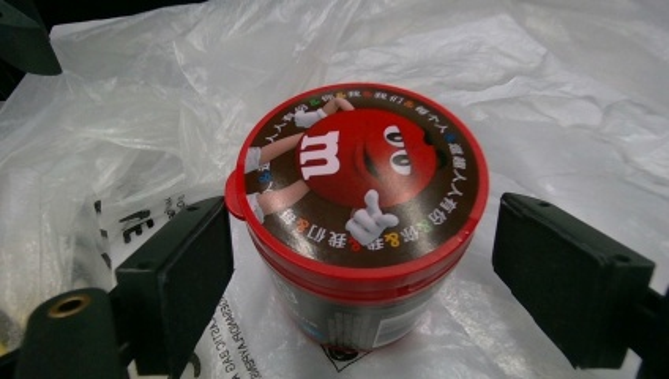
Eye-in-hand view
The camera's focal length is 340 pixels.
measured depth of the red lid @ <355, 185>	7.9 centimetres
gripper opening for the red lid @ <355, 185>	6.1 centimetres
